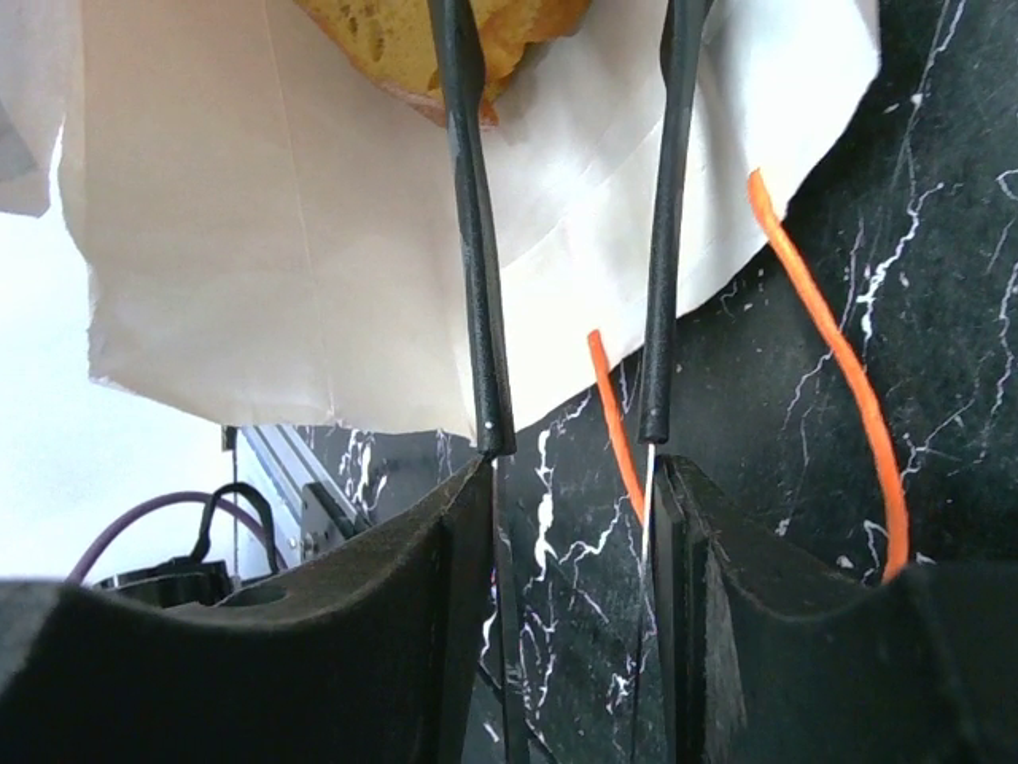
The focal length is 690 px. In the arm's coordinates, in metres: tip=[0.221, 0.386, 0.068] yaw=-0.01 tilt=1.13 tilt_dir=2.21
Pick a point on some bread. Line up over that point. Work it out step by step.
Bread: at (379, 31)
Spot straight below the gripper: (734, 444)
Gap right in the image ≈ -0.093 m
Gap up in the image ≈ 0.122 m
Image right, in the arm's axes = (cos(yaw), sin(yaw)) = (cos(-0.01), sin(-0.01)) = (1.000, -0.010)
Image up, in the arm's axes = (-sin(yaw), cos(yaw)) = (0.010, 1.000)
Move = gap right × image right + gap up × image up = -0.093 × (1.000, -0.010) + 0.122 × (0.010, 1.000) = (-0.092, 0.123) m
Target = tip + move = (0.221, 0.386) + (-0.092, 0.123) = (0.129, 0.509) m
Length of the move = √((-0.092)² + 0.123²) = 0.154 m
Already lined up (within 0.02 m)? 0.154 ≥ 0.02, so no
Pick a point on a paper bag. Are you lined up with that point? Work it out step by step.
Paper bag: at (261, 202)
Spot straight below the gripper: (734, 444)
Gap right in the image ≈ -0.115 m
Gap up in the image ≈ 0.070 m
Image right, in the arm's axes = (cos(yaw), sin(yaw)) = (cos(-0.01), sin(-0.01)) = (1.000, -0.010)
Image up, in the arm's axes = (-sin(yaw), cos(yaw)) = (0.010, 1.000)
Move = gap right × image right + gap up × image up = -0.115 × (1.000, -0.010) + 0.070 × (0.010, 1.000) = (-0.114, 0.071) m
Target = tip + move = (0.221, 0.386) + (-0.114, 0.071) = (0.107, 0.457) m
Length of the move = √((-0.114)² + 0.071²) = 0.134 m
Lined up (within 0.02 m)? 0.134 ≥ 0.02, so no
